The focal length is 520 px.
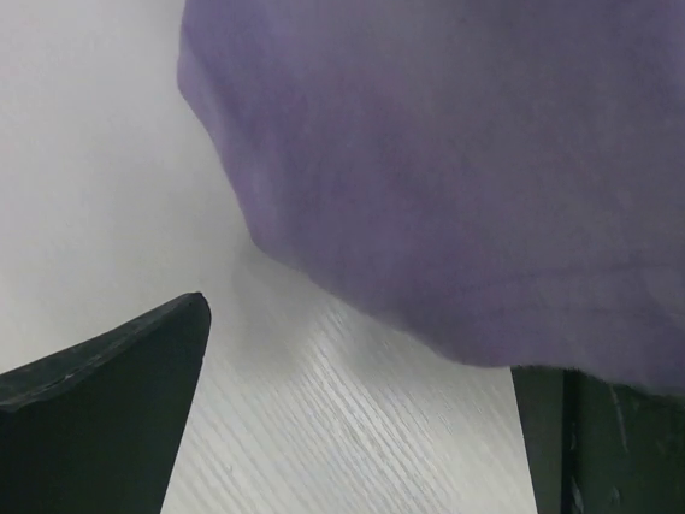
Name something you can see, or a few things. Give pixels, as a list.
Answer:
- pale lavender t-shirt (588, 141)

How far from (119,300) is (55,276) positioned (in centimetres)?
2.5

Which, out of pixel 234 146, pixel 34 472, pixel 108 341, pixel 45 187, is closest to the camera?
pixel 34 472

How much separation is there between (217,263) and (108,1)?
91 mm

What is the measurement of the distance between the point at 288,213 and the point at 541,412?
0.088 metres

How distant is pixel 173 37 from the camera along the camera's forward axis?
0.166 meters

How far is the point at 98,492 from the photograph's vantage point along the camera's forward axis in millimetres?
95

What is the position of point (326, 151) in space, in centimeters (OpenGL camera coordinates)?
(-0.4, 3.0, -14.7)

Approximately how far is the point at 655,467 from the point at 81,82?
7.42 inches

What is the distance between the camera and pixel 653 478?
6.6 centimetres

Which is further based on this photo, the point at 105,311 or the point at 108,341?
the point at 105,311

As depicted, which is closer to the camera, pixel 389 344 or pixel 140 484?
pixel 140 484

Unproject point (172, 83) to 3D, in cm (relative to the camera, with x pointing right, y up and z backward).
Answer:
(-5.5, 5.6, -16.8)

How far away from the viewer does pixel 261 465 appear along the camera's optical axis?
0.182 m

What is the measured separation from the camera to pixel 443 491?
6.71 inches

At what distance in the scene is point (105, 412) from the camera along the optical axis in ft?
0.320

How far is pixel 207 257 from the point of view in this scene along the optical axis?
174mm

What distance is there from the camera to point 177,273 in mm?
177
